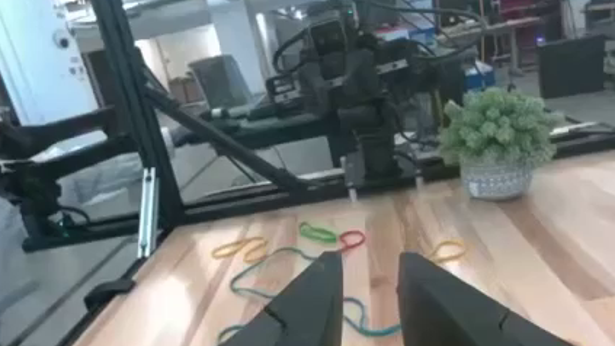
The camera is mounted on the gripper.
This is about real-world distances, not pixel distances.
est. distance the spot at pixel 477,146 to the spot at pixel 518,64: 405 cm
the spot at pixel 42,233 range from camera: 84 cm
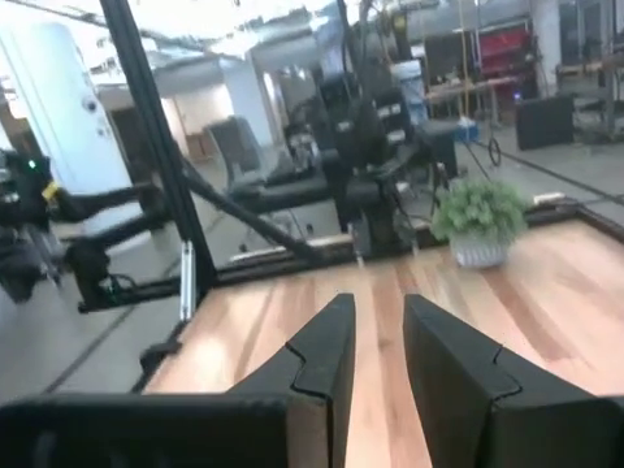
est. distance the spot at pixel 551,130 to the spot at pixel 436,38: 157 cm
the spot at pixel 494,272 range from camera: 65 cm
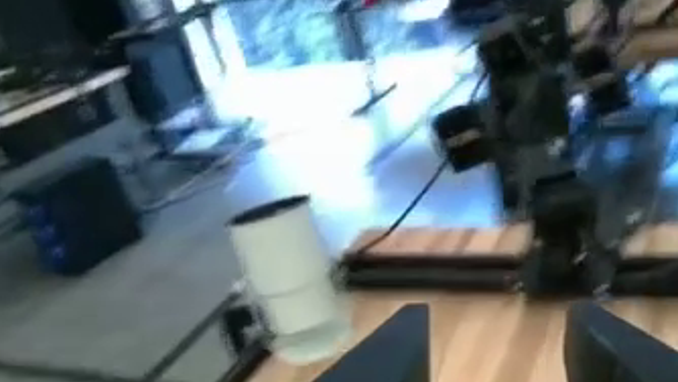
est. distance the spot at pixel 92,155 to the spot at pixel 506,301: 329 cm
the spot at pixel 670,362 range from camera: 8 cm
